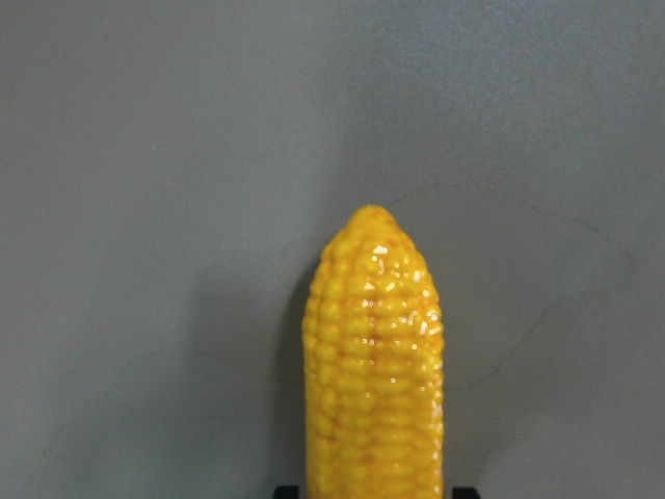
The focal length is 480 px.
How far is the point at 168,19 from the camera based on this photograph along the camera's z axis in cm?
14.2

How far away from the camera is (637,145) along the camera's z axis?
0.14 metres

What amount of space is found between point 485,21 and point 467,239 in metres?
0.06

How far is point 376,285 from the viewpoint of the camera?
0.12 m

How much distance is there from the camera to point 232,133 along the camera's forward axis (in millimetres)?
146

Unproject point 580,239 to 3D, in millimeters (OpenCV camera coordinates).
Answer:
(76, -2, 147)

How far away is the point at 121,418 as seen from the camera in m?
0.16

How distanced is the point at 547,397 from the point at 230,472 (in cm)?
10.8

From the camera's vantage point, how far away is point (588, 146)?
0.470 ft

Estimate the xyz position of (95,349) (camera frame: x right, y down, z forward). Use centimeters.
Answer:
(-7.8, 3.4, 15.7)

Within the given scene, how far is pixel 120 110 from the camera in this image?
0.479 ft

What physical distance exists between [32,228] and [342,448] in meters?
0.12

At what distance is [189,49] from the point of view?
5.62 inches

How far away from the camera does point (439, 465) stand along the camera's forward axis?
4.93 inches

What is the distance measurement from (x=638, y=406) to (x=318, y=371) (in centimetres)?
10.8

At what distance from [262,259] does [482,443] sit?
0.09 metres

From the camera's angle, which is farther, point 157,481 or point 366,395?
point 157,481

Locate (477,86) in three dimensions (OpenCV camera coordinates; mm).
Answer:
(43, -48, 142)

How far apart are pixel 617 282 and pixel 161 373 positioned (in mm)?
148

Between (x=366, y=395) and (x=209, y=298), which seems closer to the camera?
(x=366, y=395)

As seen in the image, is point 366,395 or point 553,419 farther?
point 553,419
